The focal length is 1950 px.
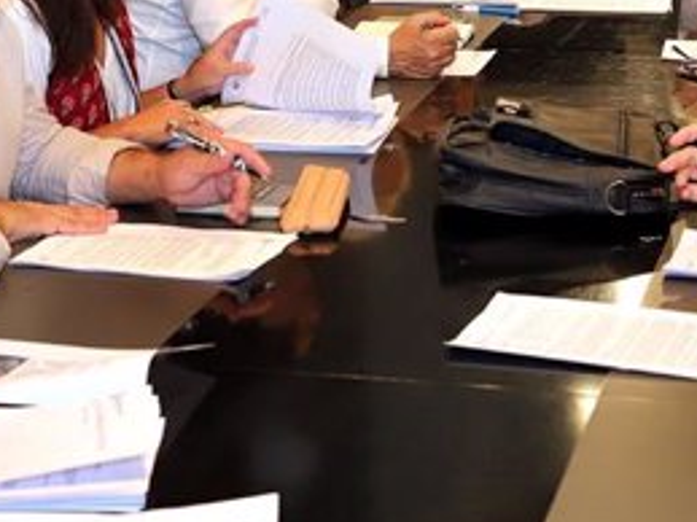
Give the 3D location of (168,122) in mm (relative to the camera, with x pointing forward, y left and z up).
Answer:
(3044, 281, 216)

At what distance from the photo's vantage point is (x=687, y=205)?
272cm

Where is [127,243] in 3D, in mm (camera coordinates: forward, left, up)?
(2530, 285, 23)

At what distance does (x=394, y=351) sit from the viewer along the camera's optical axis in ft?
7.01

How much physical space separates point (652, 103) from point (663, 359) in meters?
1.28

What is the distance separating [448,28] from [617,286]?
1293 mm

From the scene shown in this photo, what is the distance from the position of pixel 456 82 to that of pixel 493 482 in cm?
182

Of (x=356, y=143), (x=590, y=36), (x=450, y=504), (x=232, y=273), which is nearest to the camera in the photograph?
(x=450, y=504)

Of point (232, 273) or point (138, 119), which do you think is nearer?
point (232, 273)

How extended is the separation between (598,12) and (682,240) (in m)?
1.80

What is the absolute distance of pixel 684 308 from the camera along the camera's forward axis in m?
2.28

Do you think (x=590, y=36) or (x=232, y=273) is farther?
(x=590, y=36)

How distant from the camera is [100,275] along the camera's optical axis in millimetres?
2408

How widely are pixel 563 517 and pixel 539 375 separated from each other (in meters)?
0.36

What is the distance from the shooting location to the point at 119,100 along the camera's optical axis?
3.40 m

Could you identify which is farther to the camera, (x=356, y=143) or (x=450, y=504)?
(x=356, y=143)

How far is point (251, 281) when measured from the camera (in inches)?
93.5

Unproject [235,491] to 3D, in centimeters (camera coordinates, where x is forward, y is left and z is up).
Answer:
(178, 10, -21)

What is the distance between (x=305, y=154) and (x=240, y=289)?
68 centimetres

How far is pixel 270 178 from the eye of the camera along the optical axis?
111 inches

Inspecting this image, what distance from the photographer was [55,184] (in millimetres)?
2882

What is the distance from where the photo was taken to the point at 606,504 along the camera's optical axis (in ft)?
5.73

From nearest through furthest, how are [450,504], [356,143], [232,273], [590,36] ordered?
[450,504], [232,273], [356,143], [590,36]
